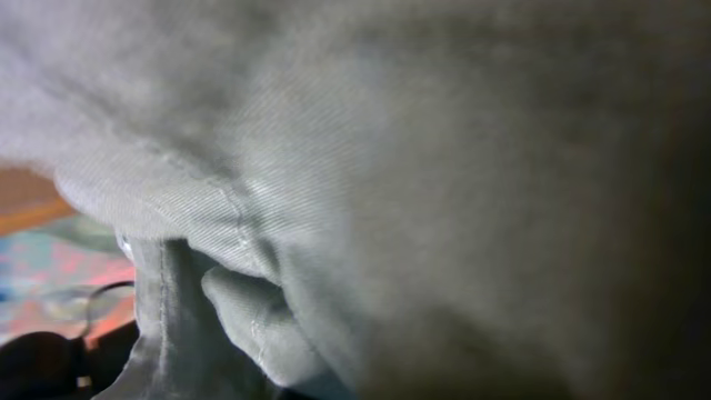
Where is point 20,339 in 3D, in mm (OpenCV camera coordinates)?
(-275, 117, 297)

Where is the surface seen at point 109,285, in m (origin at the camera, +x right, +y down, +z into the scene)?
(-0.584, 0.209, 0.859)

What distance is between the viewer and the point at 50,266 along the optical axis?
2.539ft

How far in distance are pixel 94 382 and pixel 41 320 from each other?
27.67 inches

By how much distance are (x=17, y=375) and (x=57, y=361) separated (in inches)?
0.94

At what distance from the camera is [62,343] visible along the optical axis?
0.309 metres

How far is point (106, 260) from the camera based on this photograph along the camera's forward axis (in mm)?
837

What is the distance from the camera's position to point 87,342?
0.323 metres

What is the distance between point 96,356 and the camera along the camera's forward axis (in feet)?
1.023

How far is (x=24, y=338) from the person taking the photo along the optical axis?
0.980ft

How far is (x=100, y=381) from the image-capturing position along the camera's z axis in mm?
298

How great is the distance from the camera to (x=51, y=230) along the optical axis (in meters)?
0.752

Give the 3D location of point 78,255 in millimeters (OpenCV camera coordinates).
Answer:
(-612, 127, 799)

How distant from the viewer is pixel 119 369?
0.304 meters

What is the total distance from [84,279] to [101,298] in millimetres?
67
